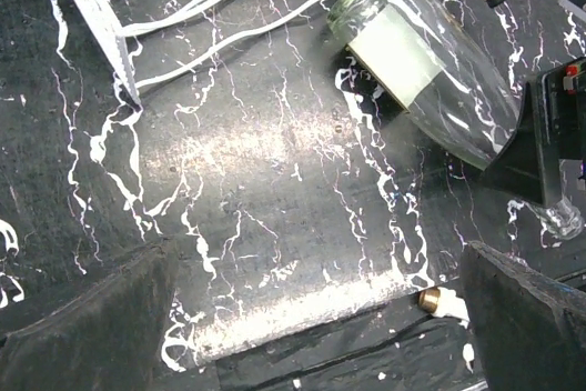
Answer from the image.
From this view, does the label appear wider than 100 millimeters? nope
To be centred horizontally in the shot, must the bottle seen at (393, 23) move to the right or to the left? left
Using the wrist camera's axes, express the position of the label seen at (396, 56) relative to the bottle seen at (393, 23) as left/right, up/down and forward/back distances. 3 millimeters right, 25 millimeters down and 4 millimeters forward
